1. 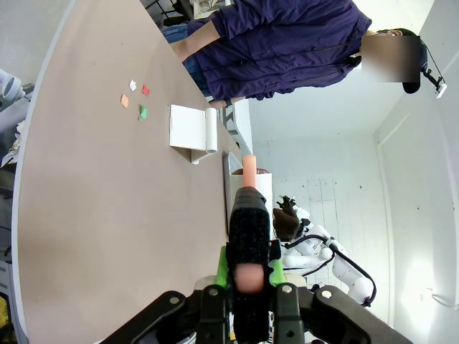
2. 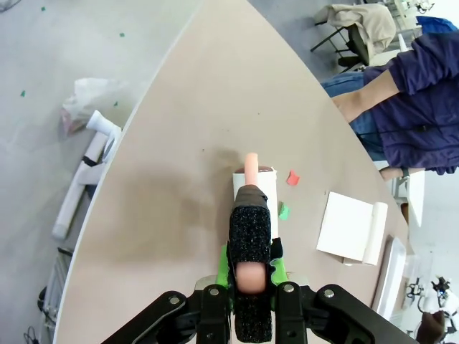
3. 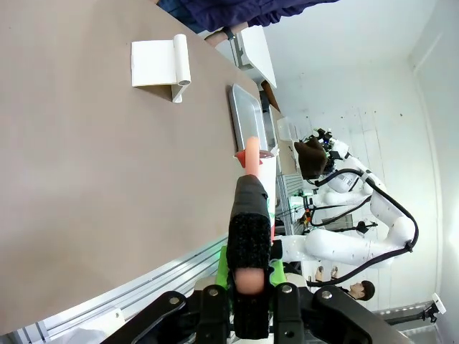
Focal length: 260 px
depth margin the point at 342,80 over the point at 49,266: 11 ft
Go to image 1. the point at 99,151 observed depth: 1 ft
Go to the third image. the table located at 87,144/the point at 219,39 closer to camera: the table located at 87,144
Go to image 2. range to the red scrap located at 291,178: 1 ft
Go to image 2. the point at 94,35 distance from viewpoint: 3 ft
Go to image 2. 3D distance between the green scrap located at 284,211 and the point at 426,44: 2 ft
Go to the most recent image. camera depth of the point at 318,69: 12 ft
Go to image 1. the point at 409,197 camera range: 9 ft
